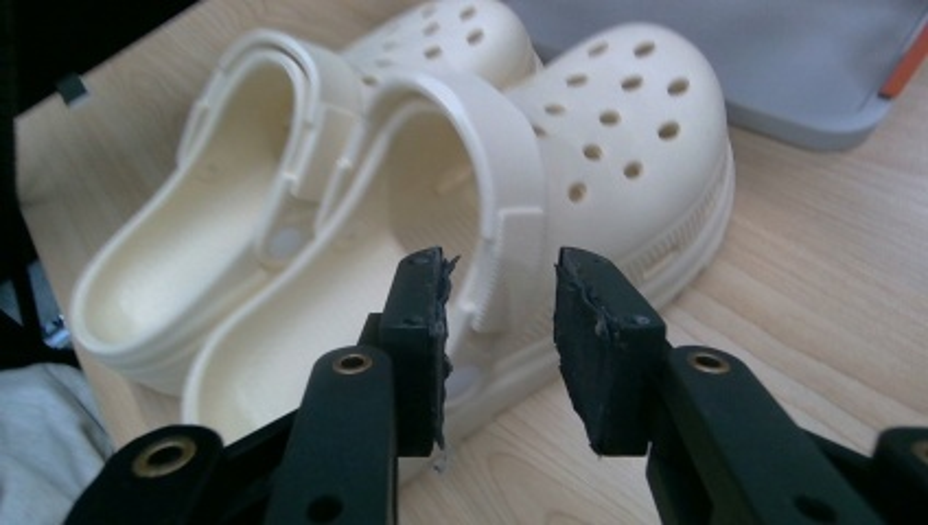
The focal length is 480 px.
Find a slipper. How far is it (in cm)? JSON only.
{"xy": [581, 160], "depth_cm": 17.0}
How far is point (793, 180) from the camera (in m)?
0.223
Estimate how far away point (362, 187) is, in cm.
18.0
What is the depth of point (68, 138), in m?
0.381
